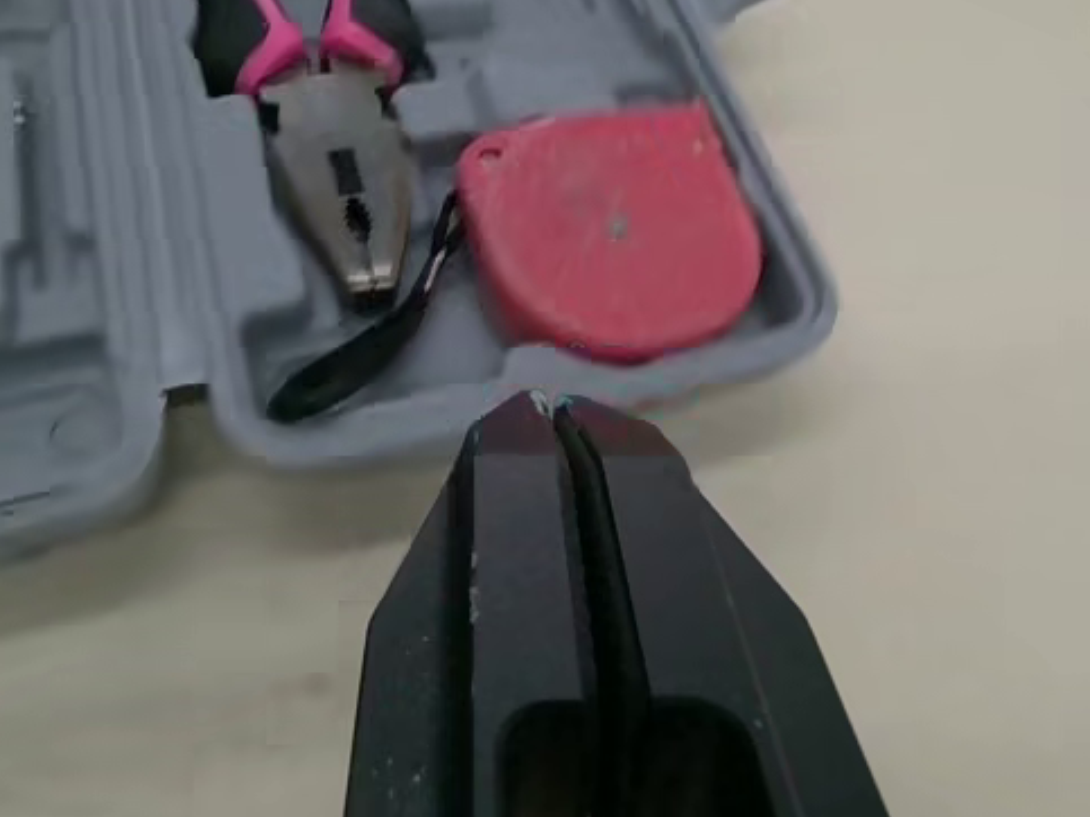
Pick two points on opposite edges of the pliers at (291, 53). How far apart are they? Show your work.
Physical size ≈ 4.9 cm
Opposite edges: (203, 75), (415, 23)
Apparent size = √((415 - 203)² + (75 - 23)²) = 218 px
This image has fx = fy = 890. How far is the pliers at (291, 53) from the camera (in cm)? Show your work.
Depth = focal length × physical size / apparent size = 890 × 4.9 / 218 = 20.0 cm
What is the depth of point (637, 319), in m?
0.169
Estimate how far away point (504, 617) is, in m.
0.062
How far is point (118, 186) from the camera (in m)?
0.171
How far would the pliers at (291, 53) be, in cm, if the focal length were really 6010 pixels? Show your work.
Depth = focal length × physical size / apparent size = 6010 × 4.9 / 218 = 135.1 cm
